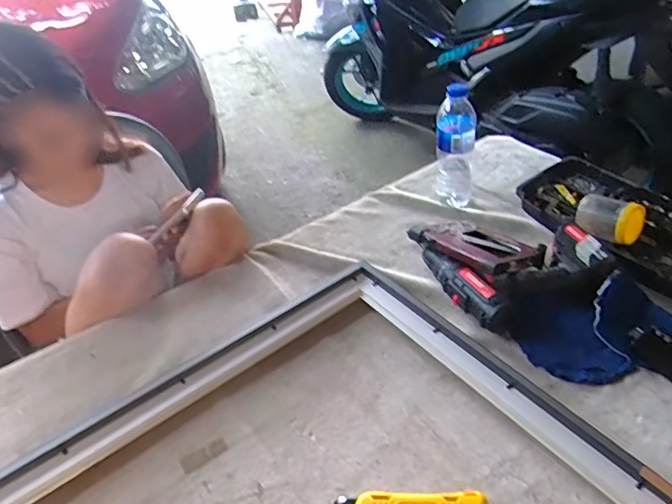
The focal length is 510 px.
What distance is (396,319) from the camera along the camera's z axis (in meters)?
0.681

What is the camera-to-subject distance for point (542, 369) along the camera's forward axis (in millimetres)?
612

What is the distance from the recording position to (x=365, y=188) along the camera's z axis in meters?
2.433

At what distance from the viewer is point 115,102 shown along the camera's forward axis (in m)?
1.892

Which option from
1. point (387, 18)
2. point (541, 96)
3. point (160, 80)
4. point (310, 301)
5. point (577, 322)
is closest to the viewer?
point (577, 322)

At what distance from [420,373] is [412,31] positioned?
195.6 cm

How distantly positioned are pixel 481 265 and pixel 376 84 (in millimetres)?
2221

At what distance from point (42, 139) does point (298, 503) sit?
0.685 m

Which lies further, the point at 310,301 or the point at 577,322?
the point at 310,301

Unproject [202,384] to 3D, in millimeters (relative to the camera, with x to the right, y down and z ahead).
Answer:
(-161, 160, 622)

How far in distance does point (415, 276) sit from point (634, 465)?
379 millimetres

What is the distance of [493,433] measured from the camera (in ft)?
1.815

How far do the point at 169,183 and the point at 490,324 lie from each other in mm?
724

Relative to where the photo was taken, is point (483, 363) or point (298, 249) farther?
point (298, 249)

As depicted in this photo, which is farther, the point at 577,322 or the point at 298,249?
the point at 298,249

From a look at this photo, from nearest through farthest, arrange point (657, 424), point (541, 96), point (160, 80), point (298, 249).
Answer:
1. point (657, 424)
2. point (298, 249)
3. point (541, 96)
4. point (160, 80)

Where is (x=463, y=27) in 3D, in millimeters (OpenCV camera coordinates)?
(548, -967, 2144)

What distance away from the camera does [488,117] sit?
191.2cm

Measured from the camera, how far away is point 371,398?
1.991ft

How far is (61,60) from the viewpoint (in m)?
0.791

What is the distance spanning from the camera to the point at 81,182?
93.3 centimetres

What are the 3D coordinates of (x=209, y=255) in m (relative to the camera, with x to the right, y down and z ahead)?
(-0.194, 0.005, 0.798)

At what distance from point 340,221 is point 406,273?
16.9 cm
